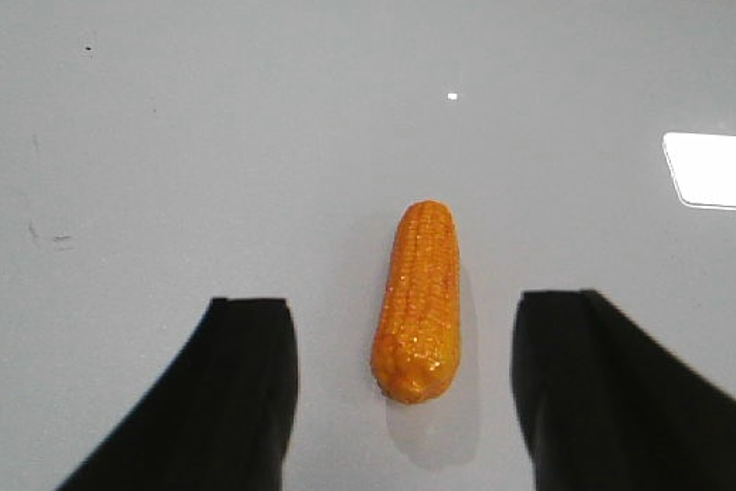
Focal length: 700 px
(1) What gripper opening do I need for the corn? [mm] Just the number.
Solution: 41
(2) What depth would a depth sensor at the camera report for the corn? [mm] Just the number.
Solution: 350
